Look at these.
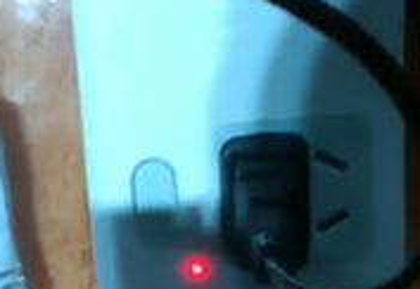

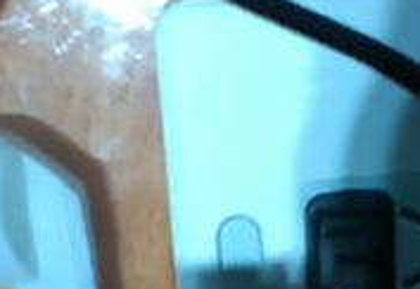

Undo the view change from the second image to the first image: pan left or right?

left

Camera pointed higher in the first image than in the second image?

no

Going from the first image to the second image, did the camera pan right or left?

left

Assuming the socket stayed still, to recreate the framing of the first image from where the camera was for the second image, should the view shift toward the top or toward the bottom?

toward the bottom

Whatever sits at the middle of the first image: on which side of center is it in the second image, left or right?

right

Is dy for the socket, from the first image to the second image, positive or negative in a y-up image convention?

negative

